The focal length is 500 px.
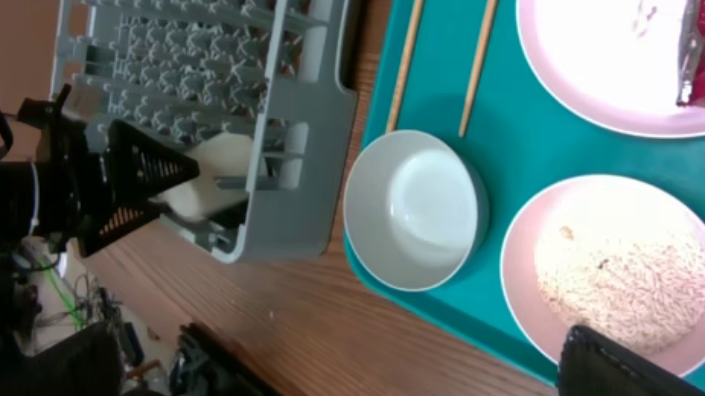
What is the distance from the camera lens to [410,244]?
0.42 meters

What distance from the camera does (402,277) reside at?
386 millimetres

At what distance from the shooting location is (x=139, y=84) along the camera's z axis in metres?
0.69

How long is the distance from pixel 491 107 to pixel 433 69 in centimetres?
6.2

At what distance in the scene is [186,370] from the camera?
60.0cm

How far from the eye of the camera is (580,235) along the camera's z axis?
0.33m

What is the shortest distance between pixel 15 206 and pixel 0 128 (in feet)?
0.20

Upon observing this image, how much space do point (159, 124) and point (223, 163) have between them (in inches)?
9.44

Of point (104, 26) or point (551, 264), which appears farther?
point (104, 26)

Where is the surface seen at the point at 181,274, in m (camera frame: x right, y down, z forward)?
(-0.232, 0.104, 0.671)

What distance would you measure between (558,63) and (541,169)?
75 mm

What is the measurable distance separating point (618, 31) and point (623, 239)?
13.4 centimetres

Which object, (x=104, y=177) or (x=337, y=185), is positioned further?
(x=337, y=185)

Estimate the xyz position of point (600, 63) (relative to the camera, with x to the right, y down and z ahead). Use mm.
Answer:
(163, -89, 323)

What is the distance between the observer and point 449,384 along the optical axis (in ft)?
1.35

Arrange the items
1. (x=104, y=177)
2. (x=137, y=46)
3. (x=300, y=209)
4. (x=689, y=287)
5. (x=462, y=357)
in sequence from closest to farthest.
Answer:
(x=689, y=287)
(x=104, y=177)
(x=462, y=357)
(x=300, y=209)
(x=137, y=46)

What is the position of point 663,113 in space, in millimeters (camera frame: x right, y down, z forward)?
(188, -52, 300)

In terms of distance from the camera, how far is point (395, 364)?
17.57 inches

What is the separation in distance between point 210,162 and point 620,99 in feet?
1.11

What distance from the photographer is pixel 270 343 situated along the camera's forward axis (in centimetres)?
55.5

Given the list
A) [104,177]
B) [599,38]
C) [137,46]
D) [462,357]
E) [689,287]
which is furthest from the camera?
[137,46]

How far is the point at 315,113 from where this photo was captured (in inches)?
17.02

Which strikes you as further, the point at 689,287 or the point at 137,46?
the point at 137,46
